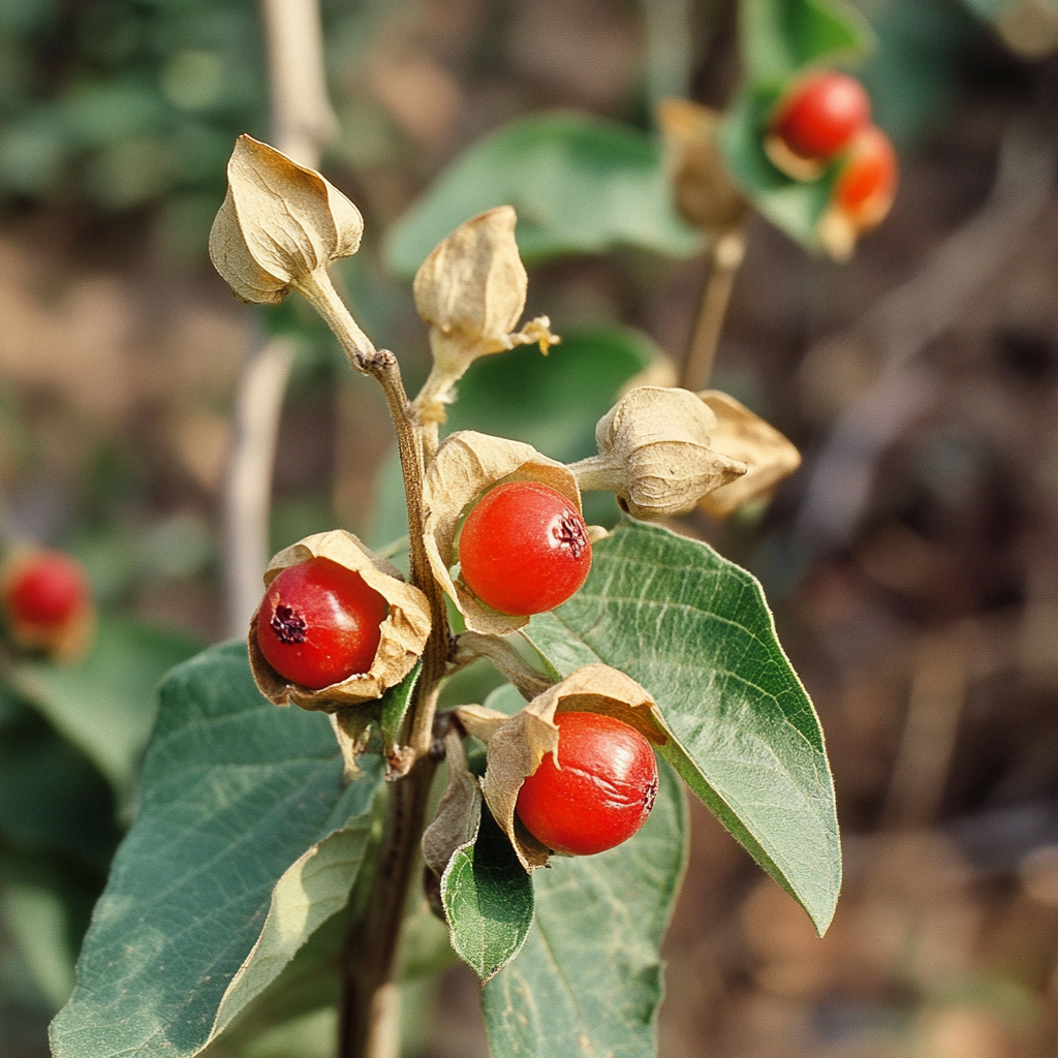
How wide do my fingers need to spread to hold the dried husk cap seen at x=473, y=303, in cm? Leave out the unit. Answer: 0.9
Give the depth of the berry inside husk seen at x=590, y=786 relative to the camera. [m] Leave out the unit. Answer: 0.105
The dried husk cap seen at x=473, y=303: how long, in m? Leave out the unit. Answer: 0.014
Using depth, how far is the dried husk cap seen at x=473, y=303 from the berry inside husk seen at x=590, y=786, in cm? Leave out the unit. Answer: 3.1
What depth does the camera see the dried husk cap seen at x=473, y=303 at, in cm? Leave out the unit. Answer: 10.7
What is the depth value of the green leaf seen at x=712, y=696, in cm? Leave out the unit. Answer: 11.4
